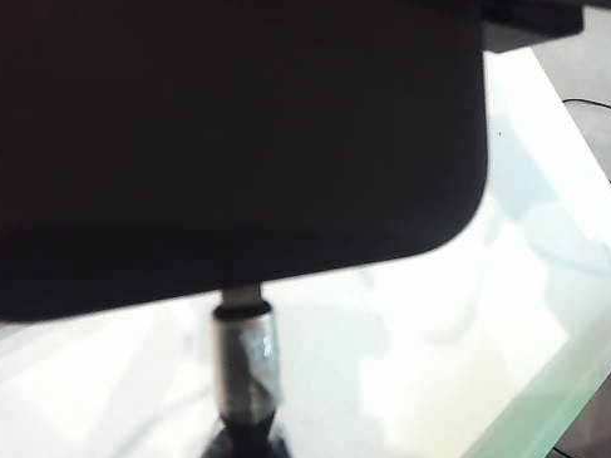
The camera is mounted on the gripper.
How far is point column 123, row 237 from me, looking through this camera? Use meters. Approximately 0.075 m.
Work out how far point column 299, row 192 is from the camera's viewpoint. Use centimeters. Approximately 8.1 cm.
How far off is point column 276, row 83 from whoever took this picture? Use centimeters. Approximately 7.7 cm.
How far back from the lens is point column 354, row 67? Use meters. Approximately 0.080 m.
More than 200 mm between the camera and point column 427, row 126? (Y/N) N.
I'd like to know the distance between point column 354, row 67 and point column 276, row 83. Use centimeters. Approximately 1.2 cm.
